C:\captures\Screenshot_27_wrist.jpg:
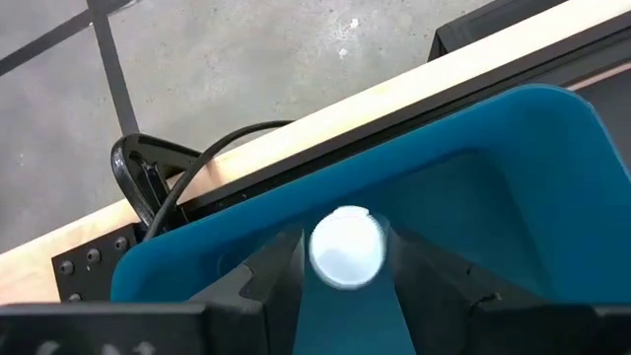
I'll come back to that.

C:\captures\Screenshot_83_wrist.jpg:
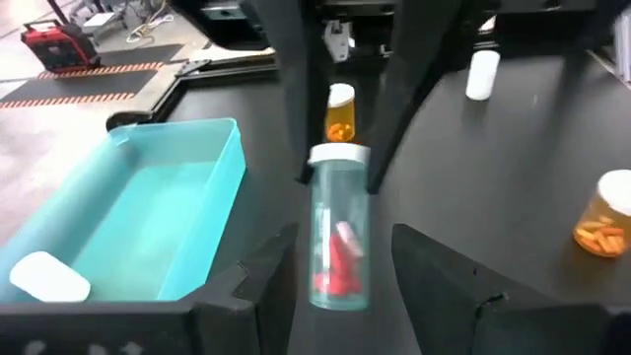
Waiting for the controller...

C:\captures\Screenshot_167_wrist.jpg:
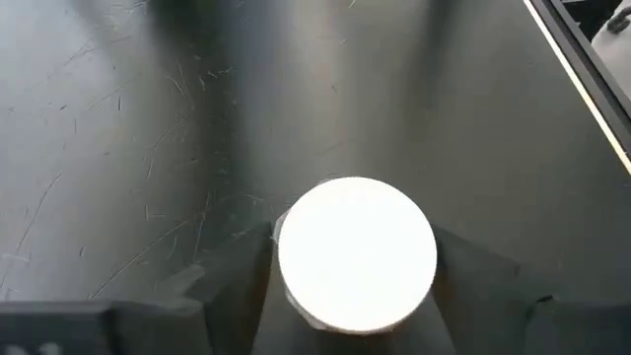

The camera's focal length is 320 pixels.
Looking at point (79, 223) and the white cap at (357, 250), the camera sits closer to the white cap at (357, 250).
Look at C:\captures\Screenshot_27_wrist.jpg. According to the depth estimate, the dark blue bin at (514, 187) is 6.2 inches from the camera.
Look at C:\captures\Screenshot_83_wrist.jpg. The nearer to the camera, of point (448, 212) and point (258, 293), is point (258, 293).
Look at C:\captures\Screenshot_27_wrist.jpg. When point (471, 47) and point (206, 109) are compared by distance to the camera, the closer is point (471, 47).
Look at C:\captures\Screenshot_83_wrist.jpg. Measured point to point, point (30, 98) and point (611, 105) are 144.8 inches apart.
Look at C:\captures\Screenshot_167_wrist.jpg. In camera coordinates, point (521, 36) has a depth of 8.6 inches.
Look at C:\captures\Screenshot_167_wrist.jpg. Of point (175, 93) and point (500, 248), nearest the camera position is point (500, 248).
